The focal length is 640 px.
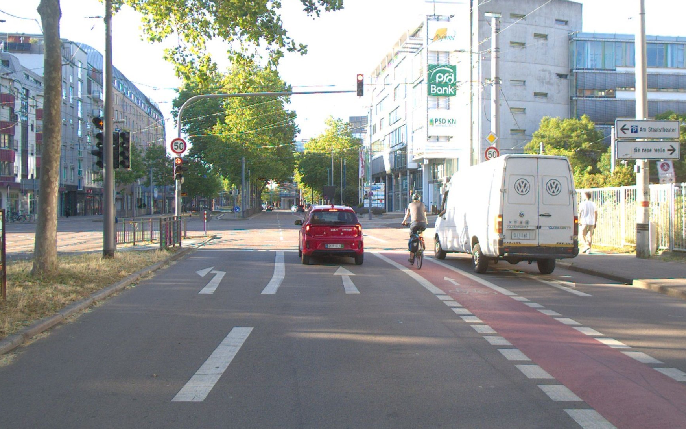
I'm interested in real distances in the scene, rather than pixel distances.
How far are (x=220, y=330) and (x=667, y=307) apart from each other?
712 centimetres

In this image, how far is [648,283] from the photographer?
12.8 m

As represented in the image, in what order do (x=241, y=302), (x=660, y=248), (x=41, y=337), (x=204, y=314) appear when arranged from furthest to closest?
(x=660, y=248) → (x=241, y=302) → (x=204, y=314) → (x=41, y=337)

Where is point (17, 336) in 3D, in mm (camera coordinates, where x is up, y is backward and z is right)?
(-1257, -7011, -3531)

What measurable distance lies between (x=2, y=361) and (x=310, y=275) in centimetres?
810

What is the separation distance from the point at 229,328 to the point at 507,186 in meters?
7.85

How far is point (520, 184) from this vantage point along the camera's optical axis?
542 inches

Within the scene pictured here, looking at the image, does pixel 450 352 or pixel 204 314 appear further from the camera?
pixel 204 314

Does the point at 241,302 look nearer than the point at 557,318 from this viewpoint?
No

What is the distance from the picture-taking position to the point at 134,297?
34.5 feet

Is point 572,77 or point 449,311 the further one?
point 572,77

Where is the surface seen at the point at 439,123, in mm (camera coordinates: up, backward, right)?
(10673, -77512, 11813)

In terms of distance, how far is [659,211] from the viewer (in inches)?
733

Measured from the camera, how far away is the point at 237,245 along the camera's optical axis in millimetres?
23623

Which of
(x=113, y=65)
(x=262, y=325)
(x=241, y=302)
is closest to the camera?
(x=262, y=325)

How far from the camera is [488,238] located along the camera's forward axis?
1422cm

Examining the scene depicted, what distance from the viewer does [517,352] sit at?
22.2ft

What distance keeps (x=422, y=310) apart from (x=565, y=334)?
2270mm

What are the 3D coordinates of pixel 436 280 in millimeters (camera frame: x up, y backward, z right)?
(-1310, -13313, 1952)

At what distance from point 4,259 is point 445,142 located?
72.0 meters

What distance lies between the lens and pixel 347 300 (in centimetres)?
1032

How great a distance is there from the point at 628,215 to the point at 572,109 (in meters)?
61.4

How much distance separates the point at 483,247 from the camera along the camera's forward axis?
1465 centimetres
